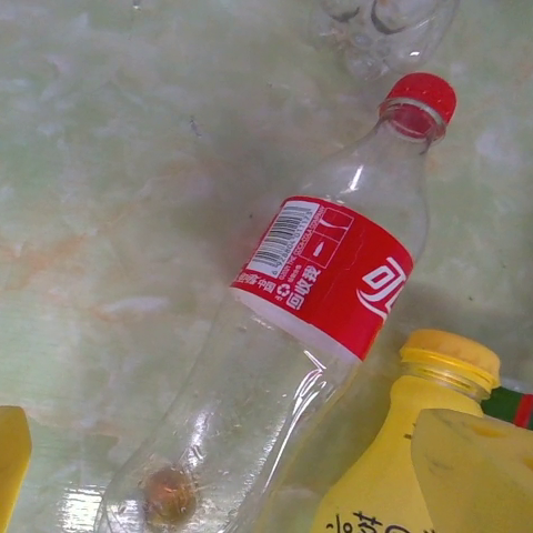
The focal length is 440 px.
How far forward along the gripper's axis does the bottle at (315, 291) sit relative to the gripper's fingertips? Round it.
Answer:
7 cm
